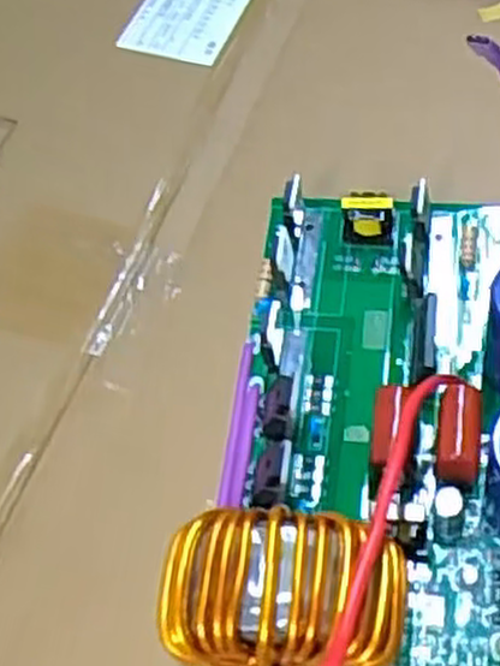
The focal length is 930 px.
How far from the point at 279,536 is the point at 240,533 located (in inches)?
0.41

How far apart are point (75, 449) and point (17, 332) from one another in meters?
0.056

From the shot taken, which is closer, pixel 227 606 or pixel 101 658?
pixel 227 606

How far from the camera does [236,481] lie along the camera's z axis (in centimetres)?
32.4

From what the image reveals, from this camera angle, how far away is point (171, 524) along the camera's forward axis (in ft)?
1.072

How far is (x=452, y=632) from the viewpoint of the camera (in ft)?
0.932

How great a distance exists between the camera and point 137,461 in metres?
0.338

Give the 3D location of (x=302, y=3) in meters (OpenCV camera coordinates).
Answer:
(0.024, -0.157, 0.430)

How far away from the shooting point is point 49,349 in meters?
0.363

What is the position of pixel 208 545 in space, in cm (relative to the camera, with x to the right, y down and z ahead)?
(-1.0, 5.4, 25.3)

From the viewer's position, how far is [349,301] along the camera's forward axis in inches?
13.56

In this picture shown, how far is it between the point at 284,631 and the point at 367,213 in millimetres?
162

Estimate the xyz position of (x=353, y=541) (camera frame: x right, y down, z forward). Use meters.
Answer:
(0.027, 0.053, 0.246)

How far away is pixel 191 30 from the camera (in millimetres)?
436

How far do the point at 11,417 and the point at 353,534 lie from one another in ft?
0.507

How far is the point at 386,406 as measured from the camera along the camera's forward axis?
11.82 inches

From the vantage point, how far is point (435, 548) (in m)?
0.297

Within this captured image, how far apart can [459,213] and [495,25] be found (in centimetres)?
11.7

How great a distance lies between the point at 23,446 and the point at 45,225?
9.5 cm
